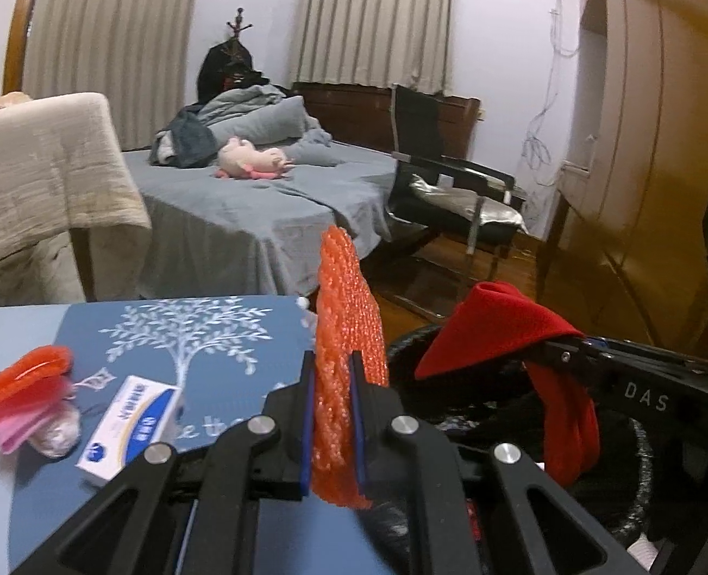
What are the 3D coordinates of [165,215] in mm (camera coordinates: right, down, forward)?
(-636, -244, 990)

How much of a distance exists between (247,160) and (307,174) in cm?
28.8

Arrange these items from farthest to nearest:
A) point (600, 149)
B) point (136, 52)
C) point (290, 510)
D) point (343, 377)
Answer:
point (136, 52) → point (600, 149) → point (290, 510) → point (343, 377)

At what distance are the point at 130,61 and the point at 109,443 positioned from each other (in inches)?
111.67

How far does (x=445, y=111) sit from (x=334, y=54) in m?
1.161

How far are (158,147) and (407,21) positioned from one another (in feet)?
7.114

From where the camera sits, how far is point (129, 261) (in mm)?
588

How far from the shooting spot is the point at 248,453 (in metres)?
0.064

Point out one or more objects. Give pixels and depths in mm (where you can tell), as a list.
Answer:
- red cloth [497,327]: 183 mm
- wooden wardrobe [655,115]
- black bag [622,474]
- black chair [443,181]
- orange foam net sleeve [348,316]
- bed [248,197]: 941 mm

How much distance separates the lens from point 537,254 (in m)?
2.374

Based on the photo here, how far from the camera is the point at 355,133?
8.864ft

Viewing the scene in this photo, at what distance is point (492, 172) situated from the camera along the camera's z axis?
4.860ft

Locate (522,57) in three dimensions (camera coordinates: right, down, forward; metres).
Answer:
(1.333, -1.741, 1.864)

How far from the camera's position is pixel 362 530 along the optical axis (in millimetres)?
192

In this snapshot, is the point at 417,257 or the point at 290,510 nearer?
the point at 290,510

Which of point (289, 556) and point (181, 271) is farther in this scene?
point (181, 271)

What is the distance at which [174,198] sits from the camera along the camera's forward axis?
38.46 inches

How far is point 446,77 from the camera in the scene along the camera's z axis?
7.104ft
